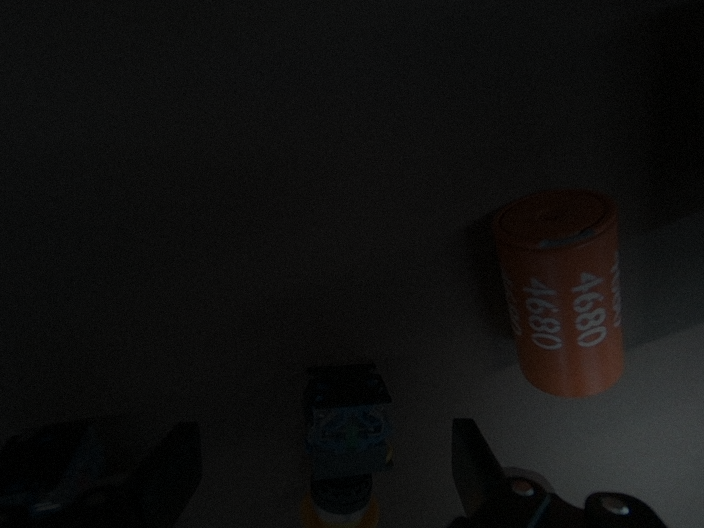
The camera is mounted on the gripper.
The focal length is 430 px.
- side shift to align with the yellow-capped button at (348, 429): right 0.7 cm
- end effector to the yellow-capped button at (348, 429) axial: 1.1 cm
